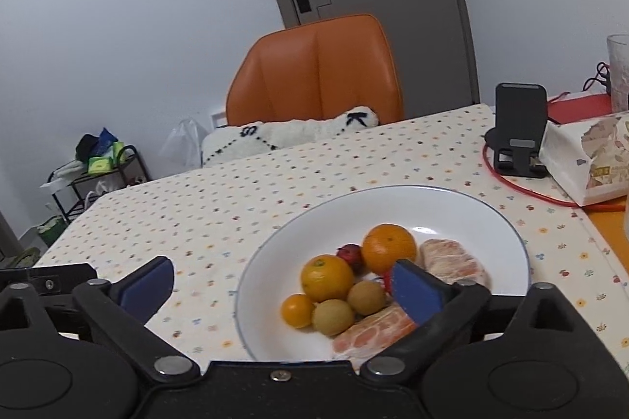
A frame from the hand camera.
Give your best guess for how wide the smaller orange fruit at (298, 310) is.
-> 0.023 metres
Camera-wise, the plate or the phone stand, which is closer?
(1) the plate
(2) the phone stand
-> (1) the plate
